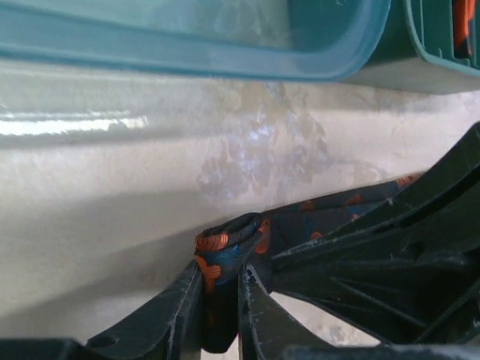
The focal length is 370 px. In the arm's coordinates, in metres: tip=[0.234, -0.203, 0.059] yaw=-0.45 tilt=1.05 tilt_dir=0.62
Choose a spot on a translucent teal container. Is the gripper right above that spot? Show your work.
Translucent teal container: at (267, 30)
Going straight down, the gripper lands at: (160, 258)
Error right in the image ≈ 0.075 m
Error up in the image ≈ 0.144 m
Image right, in the arm's axes = (cos(yaw), sin(yaw)) = (cos(-0.45), sin(-0.45)) = (0.900, -0.435)
Image up, in the arm's axes = (-sin(yaw), cos(yaw)) = (0.435, 0.900)
Move = error right × image right + error up × image up = 0.075 × (0.900, -0.435) + 0.144 × (0.435, 0.900) = (0.130, 0.097) m
Goal = tip + move = (0.234, -0.203) + (0.130, 0.097) = (0.364, -0.106) m
Distance to move = √(0.130² + 0.097²) = 0.162 m
Lined up (within 0.02 m)? 0.162 ≥ 0.02, so no
